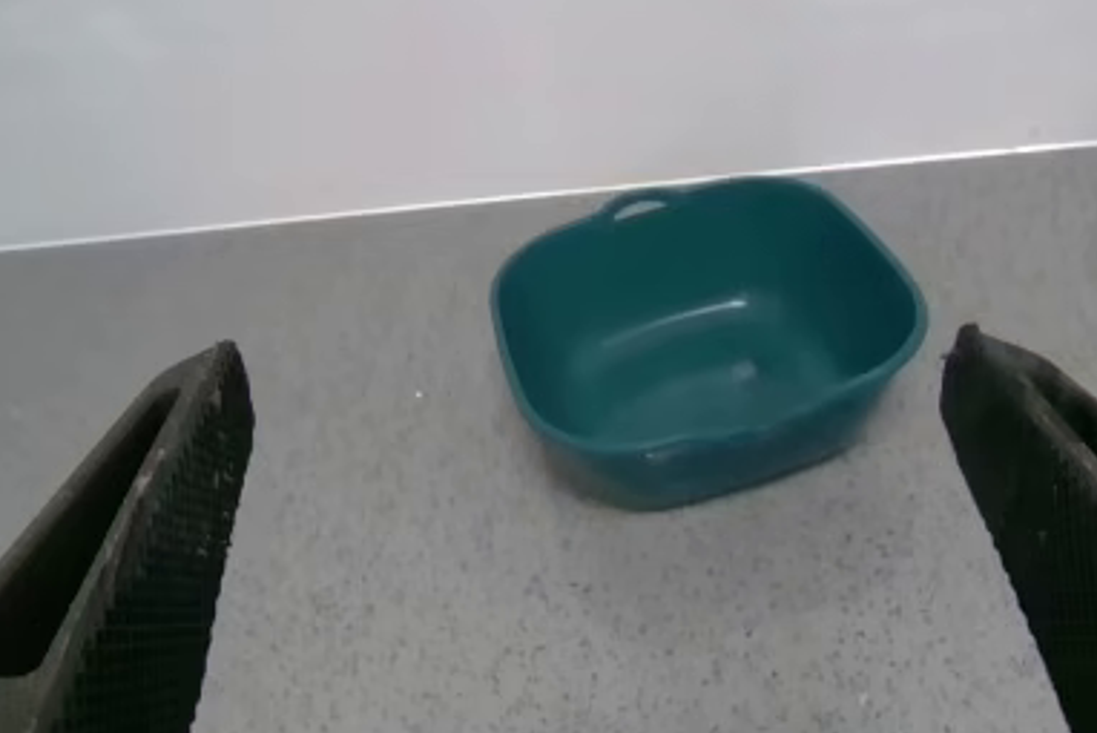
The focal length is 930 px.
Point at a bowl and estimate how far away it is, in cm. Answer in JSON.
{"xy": [707, 317], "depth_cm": 59.5}
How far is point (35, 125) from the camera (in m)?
0.833
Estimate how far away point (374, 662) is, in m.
0.468
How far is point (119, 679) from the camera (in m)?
0.080
